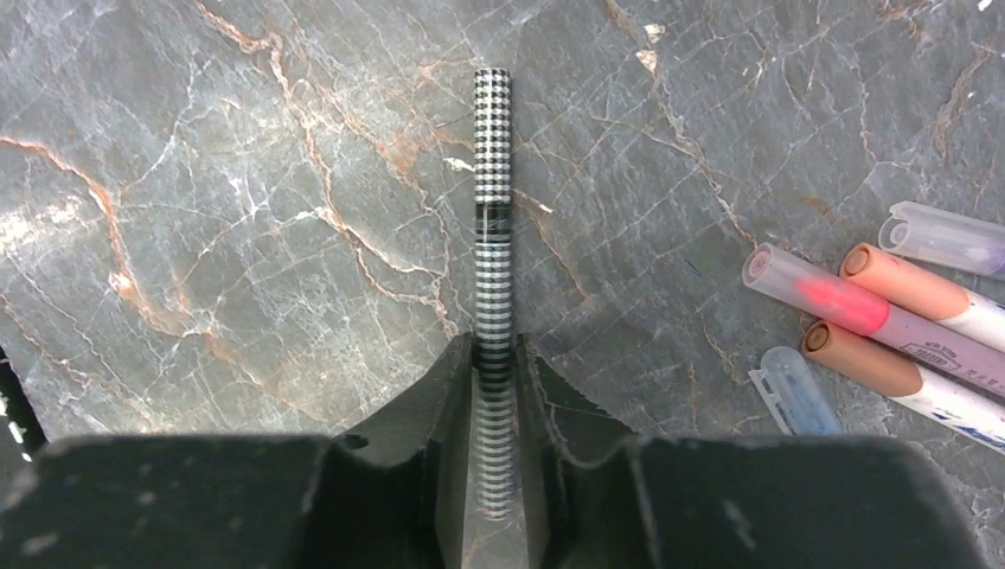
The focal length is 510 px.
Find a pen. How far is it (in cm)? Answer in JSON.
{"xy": [836, 349], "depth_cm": 14.3}
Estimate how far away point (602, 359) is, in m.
0.154
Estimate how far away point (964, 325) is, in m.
0.143
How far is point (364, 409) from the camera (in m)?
0.157
